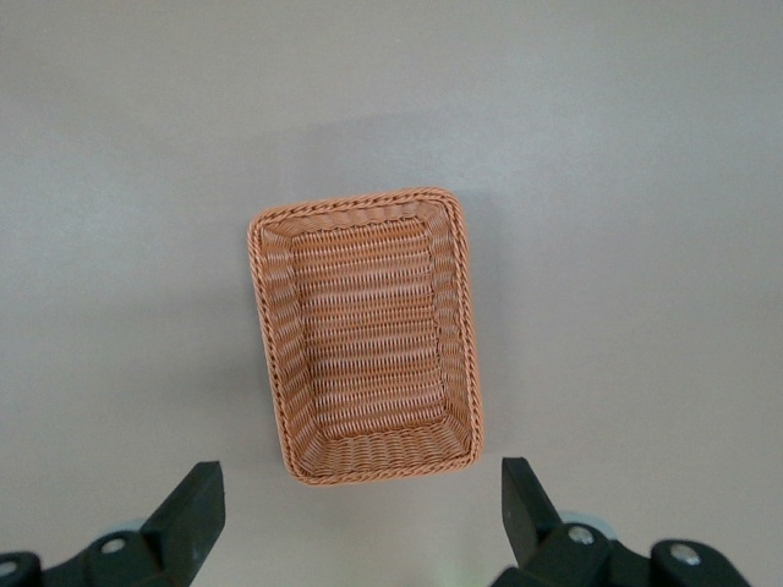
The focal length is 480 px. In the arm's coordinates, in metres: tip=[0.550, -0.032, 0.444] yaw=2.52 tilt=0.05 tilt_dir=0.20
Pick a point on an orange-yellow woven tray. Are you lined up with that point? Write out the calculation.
Orange-yellow woven tray: pixel (360, 278)
Going straight down, the gripper lands at: (393, 291)
Offset right in the image ≈ -0.042 m
Offset up in the image ≈ 0.017 m
Image right, in the arm's axes = (cos(yaw), sin(yaw)) = (cos(2.52), sin(2.52)) = (-0.813, 0.582)
Image up, in the arm's axes = (-sin(yaw), cos(yaw)) = (-0.582, -0.813)
Move = offset right × image right + offset up × image up = -0.042 × (-0.813, 0.582) + 0.017 × (-0.582, -0.813) = (0.024, -0.038) m
Target = tip + move = (0.550, -0.032) + (0.024, -0.038) = (0.574, -0.070) m
Length of the move = √(0.024² + (-0.038)²) = 0.045 m
Lined up (within 0.02 m)? 0.045 ≥ 0.02, so no
